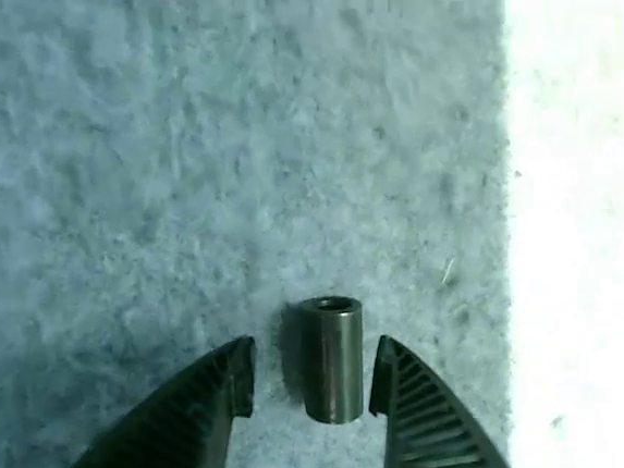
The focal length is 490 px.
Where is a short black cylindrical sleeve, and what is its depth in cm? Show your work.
Position in the image: (334, 360)
Endpoints: (330, 296), (333, 423)
Size in the image = √((333 - 330)² + (423 - 296)²) = 127 px
True size ≈ 3.8 cm
Distance from the camera = focal length × true size / size in the image = 490 × 3.8 / 127 = 14.7 cm
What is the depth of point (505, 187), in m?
0.168
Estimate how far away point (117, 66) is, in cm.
13.0
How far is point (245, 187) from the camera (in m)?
0.144
